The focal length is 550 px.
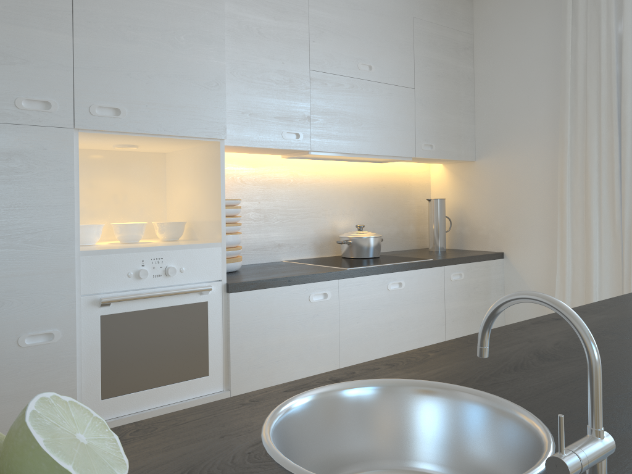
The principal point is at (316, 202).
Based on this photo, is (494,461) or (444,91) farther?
(444,91)

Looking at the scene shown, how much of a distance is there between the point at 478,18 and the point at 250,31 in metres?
1.80

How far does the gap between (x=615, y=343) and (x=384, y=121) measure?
2.09 m

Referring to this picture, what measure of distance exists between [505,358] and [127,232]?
1662 millimetres

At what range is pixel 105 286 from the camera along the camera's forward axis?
198cm

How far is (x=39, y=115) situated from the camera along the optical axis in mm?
1833

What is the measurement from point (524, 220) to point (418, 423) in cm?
270

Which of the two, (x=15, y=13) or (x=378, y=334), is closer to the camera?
(x=15, y=13)

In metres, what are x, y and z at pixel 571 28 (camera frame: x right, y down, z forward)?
(1.44, -0.98, 3.09)

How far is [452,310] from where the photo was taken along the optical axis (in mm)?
3178

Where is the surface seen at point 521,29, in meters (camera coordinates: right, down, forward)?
(1.28, -1.07, 3.40)

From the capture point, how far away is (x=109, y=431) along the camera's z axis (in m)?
0.38

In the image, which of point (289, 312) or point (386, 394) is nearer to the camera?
point (386, 394)

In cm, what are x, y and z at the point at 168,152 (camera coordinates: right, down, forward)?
(-72, -24, 269)

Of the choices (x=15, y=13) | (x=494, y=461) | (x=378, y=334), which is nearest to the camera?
(x=494, y=461)

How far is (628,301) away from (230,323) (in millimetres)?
1462

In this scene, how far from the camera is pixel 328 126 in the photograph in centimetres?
287

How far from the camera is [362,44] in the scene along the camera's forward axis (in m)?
3.04

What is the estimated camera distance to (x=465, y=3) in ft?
11.9

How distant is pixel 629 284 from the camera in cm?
280

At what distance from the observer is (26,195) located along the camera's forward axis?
5.92 ft

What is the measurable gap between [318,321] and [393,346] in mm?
539

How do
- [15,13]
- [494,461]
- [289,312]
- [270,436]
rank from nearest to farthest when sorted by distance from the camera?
1. [270,436]
2. [494,461]
3. [15,13]
4. [289,312]
